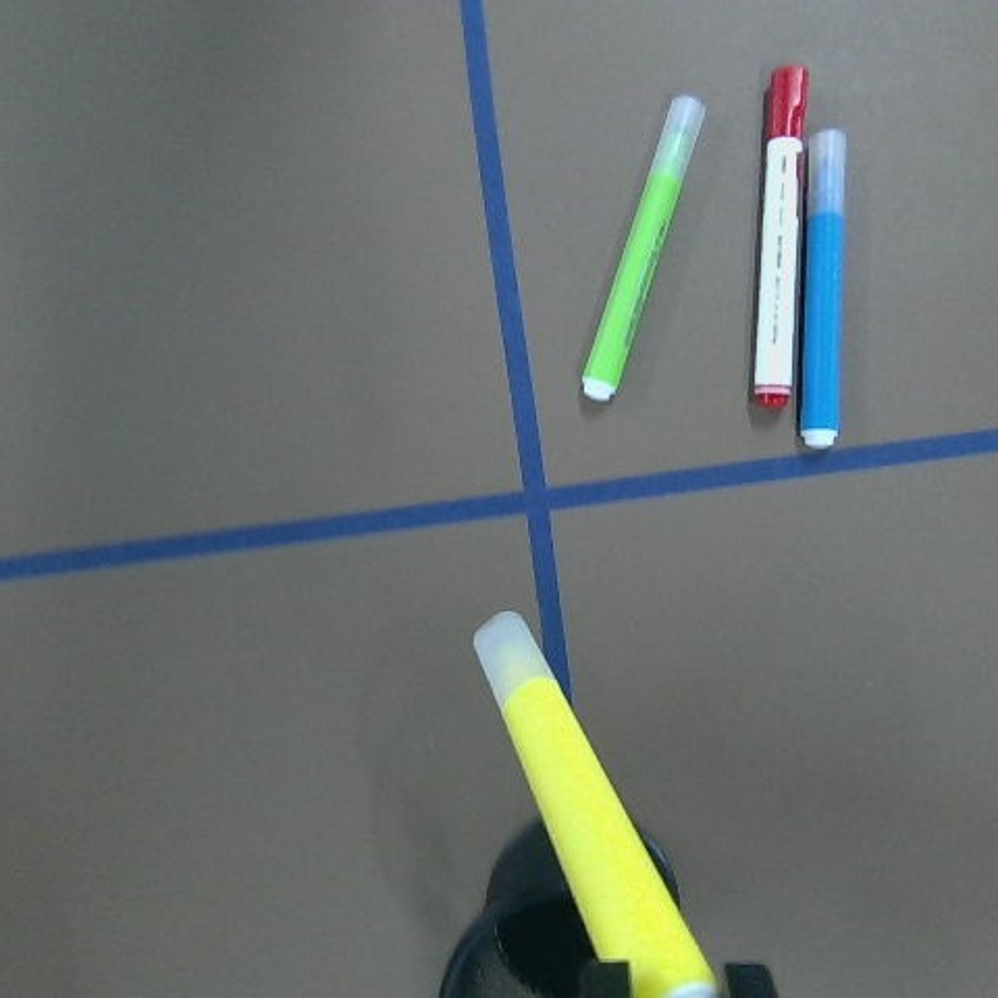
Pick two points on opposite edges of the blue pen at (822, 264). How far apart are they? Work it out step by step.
Real size ≈ 13.6 cm
Endpoints: (818, 448), (826, 132)
Size in the image = √((826 - 818)² + (448 - 132)²) = 316 px
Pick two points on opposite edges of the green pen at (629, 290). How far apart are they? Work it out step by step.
Real size ≈ 13.7 cm
Endpoints: (595, 397), (691, 99)
Size in the image = √((691 - 595)² + (397 - 99)²) = 313 px
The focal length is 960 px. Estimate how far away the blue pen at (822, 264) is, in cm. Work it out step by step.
Distance from the camera = focal length × real size / size in the image = 960 × 13.6 / 316 = 41.3 cm
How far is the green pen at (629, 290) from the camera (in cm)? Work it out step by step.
Distance from the camera = focal length × real size / size in the image = 960 × 13.7 / 313 = 42.0 cm
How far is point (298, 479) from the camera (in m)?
0.42
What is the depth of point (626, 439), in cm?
42.0
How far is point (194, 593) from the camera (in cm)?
42.4
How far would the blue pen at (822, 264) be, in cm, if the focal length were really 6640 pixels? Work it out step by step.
Distance from the camera = focal length × real size / size in the image = 6640 × 13.6 / 316 = 285.8 cm
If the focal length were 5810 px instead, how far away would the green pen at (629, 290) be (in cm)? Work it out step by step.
Distance from the camera = focal length × real size / size in the image = 5810 × 13.7 / 313 = 254.3 cm
